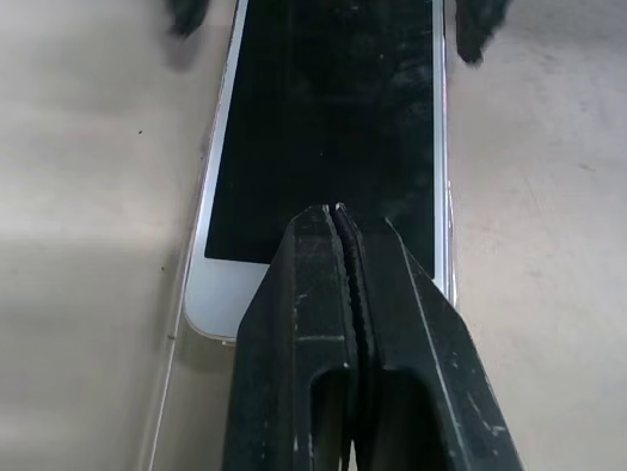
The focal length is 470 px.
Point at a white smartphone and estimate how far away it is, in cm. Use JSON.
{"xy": [331, 116], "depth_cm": 11.2}
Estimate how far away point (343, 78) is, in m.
0.117
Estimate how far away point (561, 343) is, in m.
0.101
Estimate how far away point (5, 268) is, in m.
0.111
